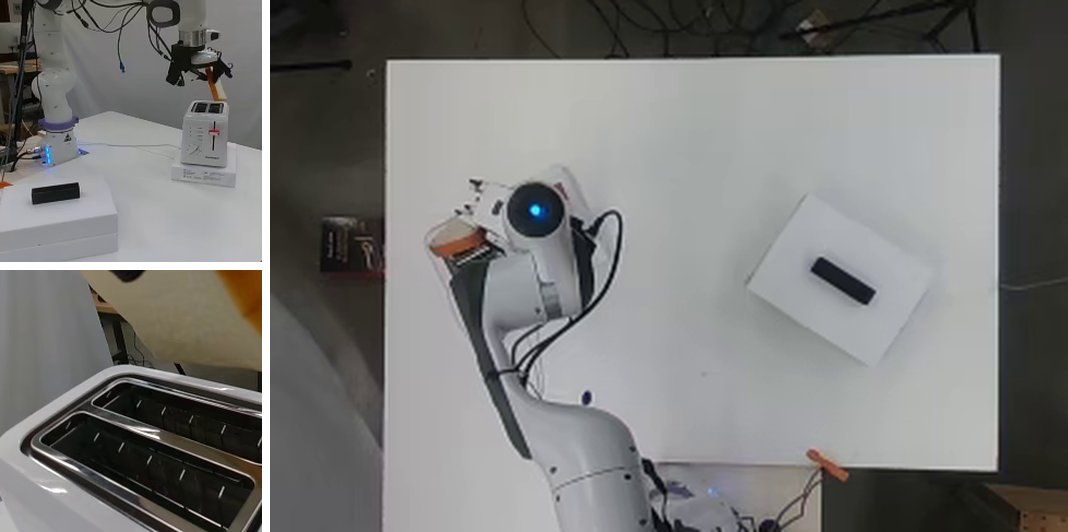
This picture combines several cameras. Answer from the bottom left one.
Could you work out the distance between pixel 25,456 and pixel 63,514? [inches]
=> Somewhere around 2 in.
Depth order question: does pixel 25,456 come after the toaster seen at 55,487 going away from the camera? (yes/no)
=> Yes.
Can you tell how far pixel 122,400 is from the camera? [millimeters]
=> Looks like 265 mm.
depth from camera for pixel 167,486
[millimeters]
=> Close to 207 mm.
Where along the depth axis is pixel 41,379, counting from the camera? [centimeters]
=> 107 cm or so.
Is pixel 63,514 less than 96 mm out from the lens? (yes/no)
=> No.
